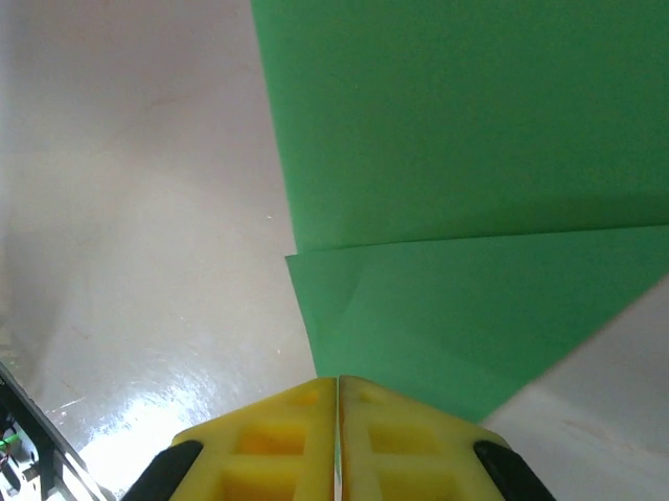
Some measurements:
**Question:** From where the camera is, is the folded green paper at [470, 157] the more distant one compared to the pale counter at [136, 208]?
**Answer:** Nope

**Question:** What's the depth of the point at [31, 204] in this frame?
**Answer:** 24 centimeters

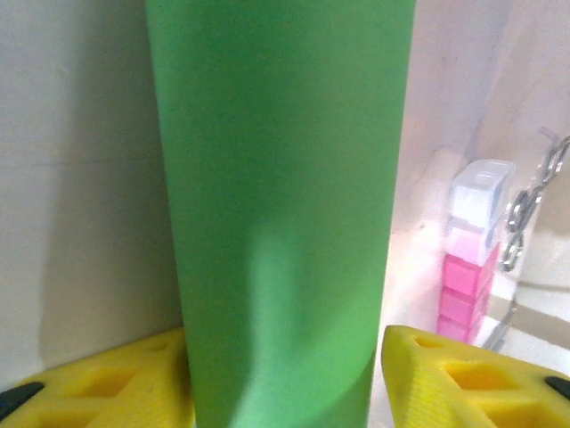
**Question:** From where the camera is, is the point at [378, 266] the more distant one compared to the point at [471, 283]?
**Answer:** Nope

**Question:** What's the depth of the green paper at [280, 215] in this frame?
**Answer:** 6 centimeters

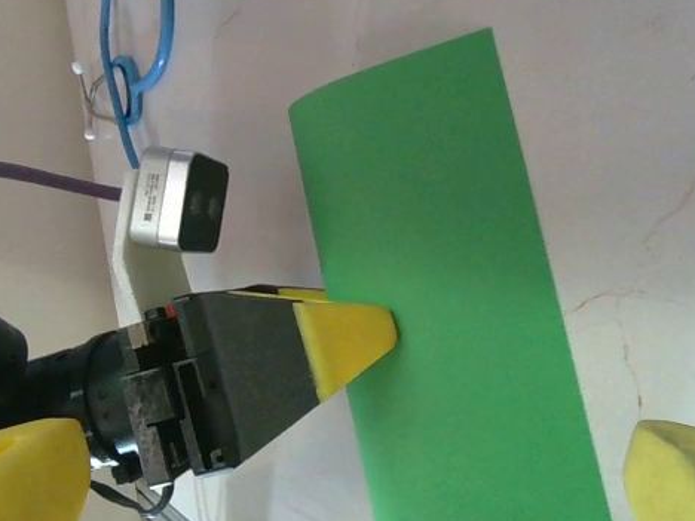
**Question:** From where the camera is, is the point at [575, 5] the more distant one compared to the paper at [449, 331]?
**Answer:** Nope

**Question:** What's the depth of the point at [566, 213] in this frame?
**Answer:** 19 centimeters

